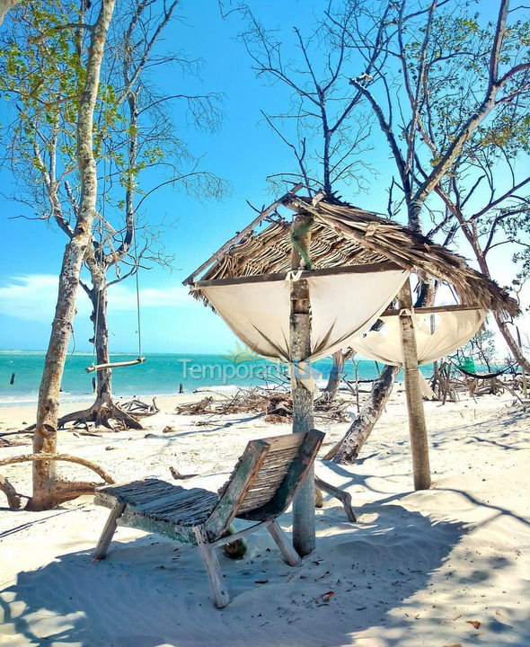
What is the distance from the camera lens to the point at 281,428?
10.3m

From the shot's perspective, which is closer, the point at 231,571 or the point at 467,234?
the point at 231,571

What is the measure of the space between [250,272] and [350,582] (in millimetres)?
2806

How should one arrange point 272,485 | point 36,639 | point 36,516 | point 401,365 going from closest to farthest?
point 36,639 < point 272,485 < point 36,516 < point 401,365

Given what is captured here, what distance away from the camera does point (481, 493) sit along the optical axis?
4324 millimetres

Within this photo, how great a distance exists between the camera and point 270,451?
103 inches

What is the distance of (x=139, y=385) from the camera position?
3647cm

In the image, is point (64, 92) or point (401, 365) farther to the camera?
point (64, 92)

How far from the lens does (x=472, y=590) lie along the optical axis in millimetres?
2514

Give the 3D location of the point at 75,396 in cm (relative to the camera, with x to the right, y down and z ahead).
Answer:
(-1073, 415, 2588)

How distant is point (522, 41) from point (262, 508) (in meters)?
9.19

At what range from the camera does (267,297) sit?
3.87 metres

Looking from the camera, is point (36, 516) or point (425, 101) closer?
point (36, 516)

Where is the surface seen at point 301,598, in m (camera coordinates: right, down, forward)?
(0.20, 1.48, 2.46)

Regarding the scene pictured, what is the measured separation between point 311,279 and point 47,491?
3226 millimetres

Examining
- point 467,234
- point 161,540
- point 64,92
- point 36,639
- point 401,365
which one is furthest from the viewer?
point 467,234

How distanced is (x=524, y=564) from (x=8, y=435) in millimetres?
9389

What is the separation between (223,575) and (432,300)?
5.36 meters

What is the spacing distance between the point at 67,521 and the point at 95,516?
23 centimetres

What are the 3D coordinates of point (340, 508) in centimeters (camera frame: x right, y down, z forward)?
(71, 175, 432)

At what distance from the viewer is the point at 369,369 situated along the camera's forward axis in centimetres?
6266

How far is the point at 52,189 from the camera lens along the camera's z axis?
24.3 feet

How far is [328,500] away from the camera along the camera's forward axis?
4.59 m
